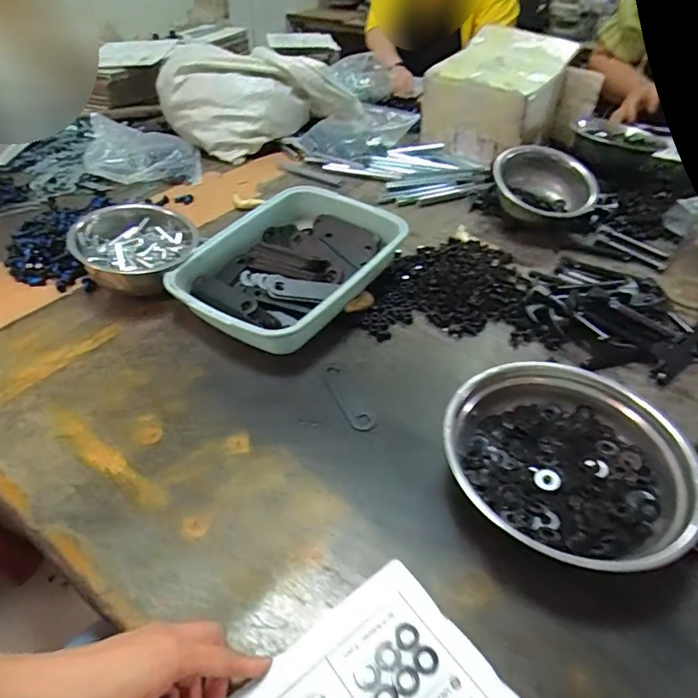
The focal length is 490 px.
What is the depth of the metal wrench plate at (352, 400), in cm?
58.5
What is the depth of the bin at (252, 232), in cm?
73.2
